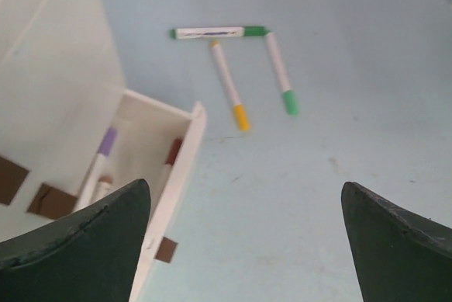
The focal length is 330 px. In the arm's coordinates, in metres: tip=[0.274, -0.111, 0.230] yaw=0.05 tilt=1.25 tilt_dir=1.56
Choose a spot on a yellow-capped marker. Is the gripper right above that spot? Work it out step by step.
Yellow-capped marker: pixel (217, 50)
Going straight down, the gripper lands at: (206, 239)
Offset right in the image ~ 0.004 m
Offset up in the image ~ 0.231 m
Image right, in the arm's axes = (cos(yaw), sin(yaw)) = (cos(0.05), sin(0.05)) = (0.999, 0.050)
Image up, in the arm's axes = (-sin(yaw), cos(yaw)) = (-0.050, 0.999)
Move = offset right * image right + offset up * image up = 0.004 * (0.999, 0.050) + 0.231 * (-0.050, 0.999) = (-0.008, 0.231) m
Goal = tip + move = (0.274, -0.111) + (-0.008, 0.231) = (0.266, 0.120) m
Distance to move = sqrt((-0.008)**2 + 0.231**2) = 0.231 m
Lined up (within 0.02 m)? 0.231 >= 0.02, so no
